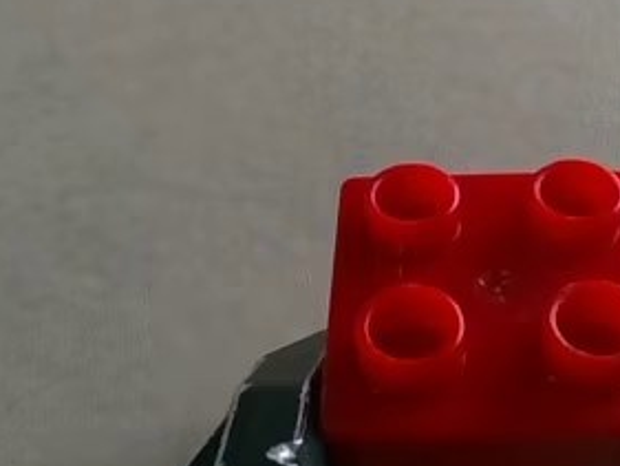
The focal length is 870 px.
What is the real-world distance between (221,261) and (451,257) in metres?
0.060

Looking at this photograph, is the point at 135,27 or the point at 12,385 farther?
the point at 135,27

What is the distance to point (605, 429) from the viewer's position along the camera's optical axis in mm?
67

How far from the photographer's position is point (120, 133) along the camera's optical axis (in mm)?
160

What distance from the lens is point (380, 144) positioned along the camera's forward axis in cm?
14.8

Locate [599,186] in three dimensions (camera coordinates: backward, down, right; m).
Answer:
(-0.079, -0.004, 0.027)

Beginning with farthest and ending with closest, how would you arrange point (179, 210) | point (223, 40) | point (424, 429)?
point (223, 40) > point (179, 210) > point (424, 429)

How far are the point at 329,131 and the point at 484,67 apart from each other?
3.2 cm

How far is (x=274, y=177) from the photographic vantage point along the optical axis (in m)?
0.146

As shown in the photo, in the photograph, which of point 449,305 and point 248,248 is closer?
point 449,305

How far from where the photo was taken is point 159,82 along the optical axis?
169 millimetres

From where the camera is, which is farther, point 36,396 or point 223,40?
point 223,40

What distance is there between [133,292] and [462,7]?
8.7cm

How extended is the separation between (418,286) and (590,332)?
0.015 metres

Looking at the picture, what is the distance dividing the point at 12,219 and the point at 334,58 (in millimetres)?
64

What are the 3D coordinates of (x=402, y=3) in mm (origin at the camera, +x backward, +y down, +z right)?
(-176, -46, 19)

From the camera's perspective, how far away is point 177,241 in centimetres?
13.9

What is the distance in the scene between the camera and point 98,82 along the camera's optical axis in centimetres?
17.2

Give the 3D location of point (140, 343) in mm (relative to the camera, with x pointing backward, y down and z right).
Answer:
(-126, 16, -24)

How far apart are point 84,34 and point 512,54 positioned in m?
0.086

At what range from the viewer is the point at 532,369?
0.233 ft

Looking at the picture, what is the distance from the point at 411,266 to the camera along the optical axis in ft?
0.264

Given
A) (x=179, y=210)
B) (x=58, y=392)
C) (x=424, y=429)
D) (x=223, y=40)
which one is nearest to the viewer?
(x=424, y=429)
